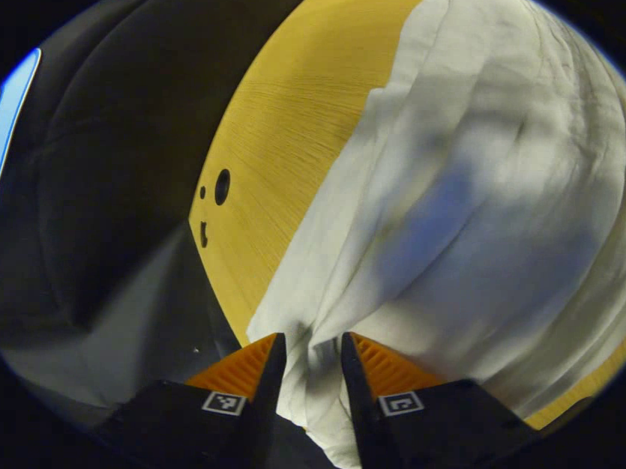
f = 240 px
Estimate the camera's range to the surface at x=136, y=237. 13.9 in
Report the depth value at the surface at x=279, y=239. 8.0 in
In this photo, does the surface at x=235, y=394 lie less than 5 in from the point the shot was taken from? yes
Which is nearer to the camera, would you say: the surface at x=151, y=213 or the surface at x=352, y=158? the surface at x=352, y=158
